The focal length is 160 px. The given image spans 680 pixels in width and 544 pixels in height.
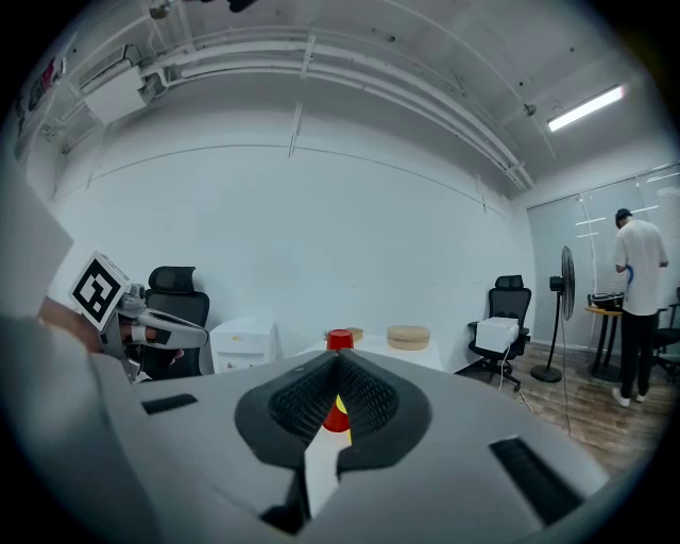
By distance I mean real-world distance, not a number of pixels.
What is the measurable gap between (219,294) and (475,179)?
337.0cm

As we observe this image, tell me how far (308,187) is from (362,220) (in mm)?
488

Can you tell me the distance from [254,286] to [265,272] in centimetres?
11.5

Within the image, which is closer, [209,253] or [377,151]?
[209,253]

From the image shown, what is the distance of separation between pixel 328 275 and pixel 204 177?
124.3 cm

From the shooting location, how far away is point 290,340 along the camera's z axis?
1.005 m

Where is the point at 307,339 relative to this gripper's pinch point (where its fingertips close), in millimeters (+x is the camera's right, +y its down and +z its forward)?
(-216, 424, 929)

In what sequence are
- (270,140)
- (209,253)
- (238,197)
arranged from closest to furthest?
(209,253) → (238,197) → (270,140)

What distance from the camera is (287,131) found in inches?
43.58

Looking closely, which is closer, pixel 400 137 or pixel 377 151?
pixel 377 151

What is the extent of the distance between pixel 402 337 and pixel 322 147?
1.543 m

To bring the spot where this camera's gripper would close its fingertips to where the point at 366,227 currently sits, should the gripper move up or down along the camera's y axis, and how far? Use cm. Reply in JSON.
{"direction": "up", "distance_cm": 38.1}

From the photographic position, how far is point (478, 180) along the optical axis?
1.841m

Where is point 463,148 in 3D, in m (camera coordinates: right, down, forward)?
(2.029, -2.000, 1.859)

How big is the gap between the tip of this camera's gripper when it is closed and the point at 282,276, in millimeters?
997

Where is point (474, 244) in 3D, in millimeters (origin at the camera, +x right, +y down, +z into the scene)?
(1628, -303, 1604)

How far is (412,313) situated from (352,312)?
551 millimetres

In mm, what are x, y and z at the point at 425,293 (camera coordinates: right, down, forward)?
(760, 214, 1324)

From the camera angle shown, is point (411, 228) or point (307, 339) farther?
point (411, 228)

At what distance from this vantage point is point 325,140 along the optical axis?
1.203 meters

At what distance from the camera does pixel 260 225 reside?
1.014 metres

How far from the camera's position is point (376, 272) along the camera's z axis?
121.1cm

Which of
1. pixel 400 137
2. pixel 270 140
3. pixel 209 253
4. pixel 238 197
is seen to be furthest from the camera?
pixel 400 137

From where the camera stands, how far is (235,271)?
0.949 meters

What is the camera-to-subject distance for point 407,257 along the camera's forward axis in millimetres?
1301

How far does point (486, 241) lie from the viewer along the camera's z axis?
1.698 meters

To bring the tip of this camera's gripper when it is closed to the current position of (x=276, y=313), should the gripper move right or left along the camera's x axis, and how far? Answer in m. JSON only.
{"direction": "left", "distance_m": 0.412}
